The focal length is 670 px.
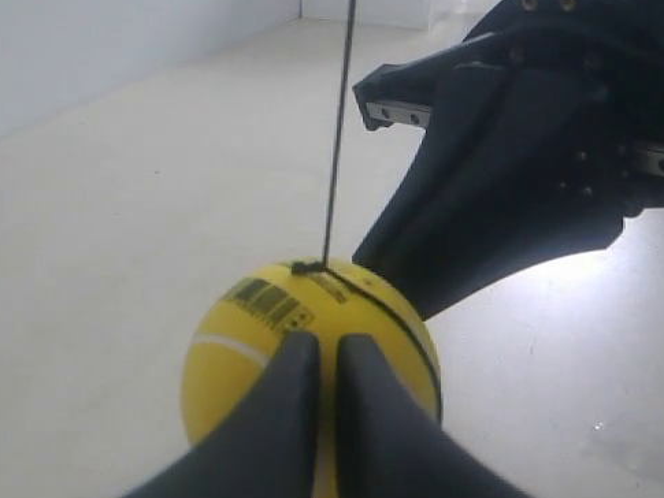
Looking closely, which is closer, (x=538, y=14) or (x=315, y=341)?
(x=315, y=341)

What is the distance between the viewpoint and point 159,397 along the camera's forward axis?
0.340 meters

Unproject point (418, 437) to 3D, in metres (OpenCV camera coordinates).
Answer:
(0.010, 0.023, 0.082)

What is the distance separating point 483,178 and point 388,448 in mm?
126

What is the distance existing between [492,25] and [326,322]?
137 mm

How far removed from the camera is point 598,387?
35.2cm

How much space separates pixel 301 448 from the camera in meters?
0.082

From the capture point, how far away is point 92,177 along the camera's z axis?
56.6 centimetres

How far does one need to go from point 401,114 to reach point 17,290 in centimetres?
28.6

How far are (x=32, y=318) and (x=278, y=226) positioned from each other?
177mm

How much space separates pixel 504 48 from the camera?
8.00 inches

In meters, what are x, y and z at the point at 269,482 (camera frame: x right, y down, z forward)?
(-0.006, 0.024, 0.070)

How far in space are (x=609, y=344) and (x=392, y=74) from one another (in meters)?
0.224

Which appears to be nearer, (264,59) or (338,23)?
(264,59)

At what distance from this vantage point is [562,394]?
1.137ft

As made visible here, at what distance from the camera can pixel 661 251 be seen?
18.70 inches

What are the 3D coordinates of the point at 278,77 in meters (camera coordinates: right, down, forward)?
(-0.067, -0.215, 0.836)

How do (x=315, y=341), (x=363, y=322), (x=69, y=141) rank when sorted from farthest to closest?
(x=69, y=141) > (x=363, y=322) > (x=315, y=341)

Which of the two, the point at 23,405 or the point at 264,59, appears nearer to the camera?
the point at 23,405

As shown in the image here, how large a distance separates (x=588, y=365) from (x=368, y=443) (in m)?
0.319

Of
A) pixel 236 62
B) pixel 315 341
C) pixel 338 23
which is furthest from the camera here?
pixel 338 23

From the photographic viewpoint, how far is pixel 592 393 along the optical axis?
1.142 feet

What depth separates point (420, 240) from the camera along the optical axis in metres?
0.196
